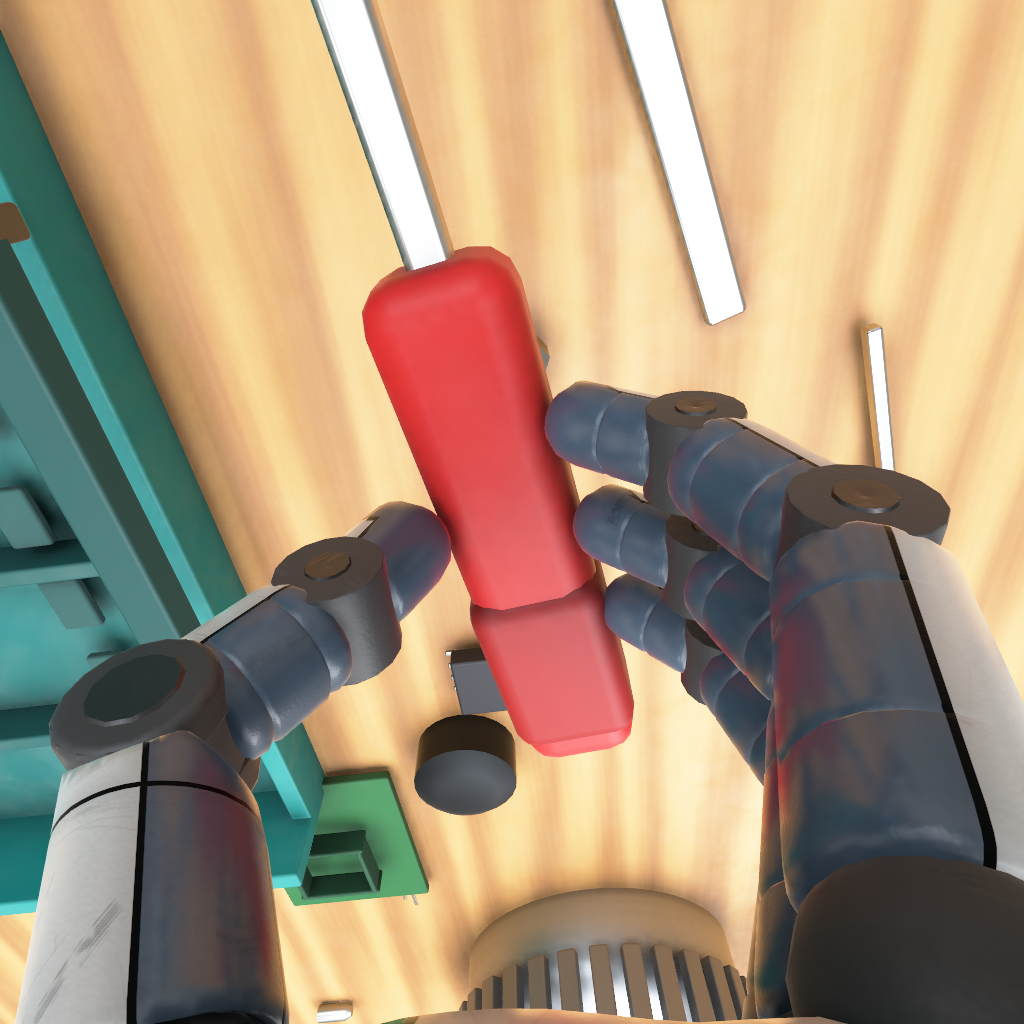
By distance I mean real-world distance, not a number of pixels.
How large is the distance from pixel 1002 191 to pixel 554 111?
20.5 cm

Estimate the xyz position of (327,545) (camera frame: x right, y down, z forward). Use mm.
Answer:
(-34, 6, 116)

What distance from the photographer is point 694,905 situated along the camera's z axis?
59.2 centimetres

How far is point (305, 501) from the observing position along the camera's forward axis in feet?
1.170

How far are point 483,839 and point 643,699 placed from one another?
201mm

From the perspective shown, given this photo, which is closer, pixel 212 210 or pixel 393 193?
pixel 393 193

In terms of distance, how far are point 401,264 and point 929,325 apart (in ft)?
0.854

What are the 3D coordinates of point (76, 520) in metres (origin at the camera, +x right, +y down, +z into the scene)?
(-0.169, 0.003, 0.245)

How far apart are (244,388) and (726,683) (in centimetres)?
28.5

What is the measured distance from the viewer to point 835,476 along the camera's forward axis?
8.0 centimetres

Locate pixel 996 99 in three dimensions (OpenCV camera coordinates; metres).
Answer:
(0.203, -0.173, 0.266)

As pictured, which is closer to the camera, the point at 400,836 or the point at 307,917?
the point at 400,836

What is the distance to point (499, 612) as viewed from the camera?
0.141 meters

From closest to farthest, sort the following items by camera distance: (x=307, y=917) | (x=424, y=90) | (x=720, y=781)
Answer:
(x=424, y=90) → (x=720, y=781) → (x=307, y=917)

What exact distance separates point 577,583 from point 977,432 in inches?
12.73

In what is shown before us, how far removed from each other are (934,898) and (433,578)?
9.7 cm

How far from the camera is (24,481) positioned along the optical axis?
328mm

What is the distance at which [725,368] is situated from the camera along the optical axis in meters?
0.323

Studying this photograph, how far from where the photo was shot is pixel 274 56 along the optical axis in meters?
0.251

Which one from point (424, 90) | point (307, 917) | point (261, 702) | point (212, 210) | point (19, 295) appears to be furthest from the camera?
point (307, 917)

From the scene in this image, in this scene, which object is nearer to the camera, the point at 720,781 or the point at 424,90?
the point at 424,90

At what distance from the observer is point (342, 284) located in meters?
0.296

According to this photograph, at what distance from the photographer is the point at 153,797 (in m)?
0.072
